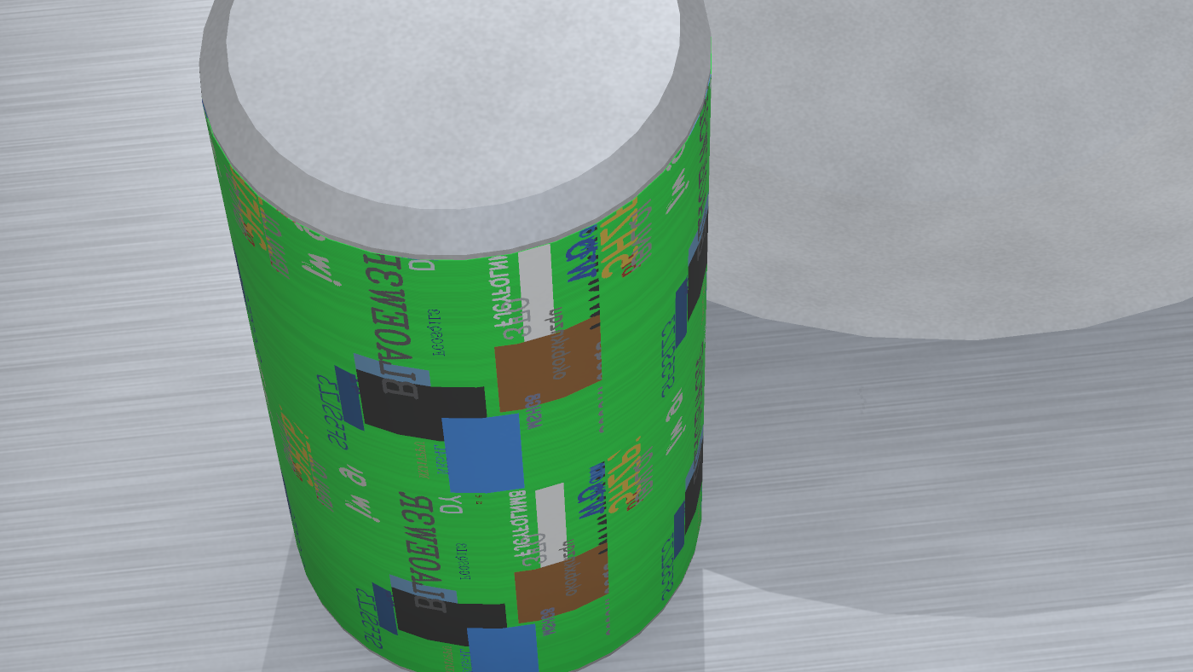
- As seen in the photo, which lies farther from the camera: the spot at (494, 588) or the can at (475, 308)?
- the spot at (494, 588)
- Next, the distance between the spot at (494, 588) and the can at (475, 308).
- 7.1cm
- Compute the depth of the spot at (241, 326) in camera coordinates.
- 48.1cm
- Next, the distance between the spot at (60, 412) and the spot at (891, 642).
- 14.4cm
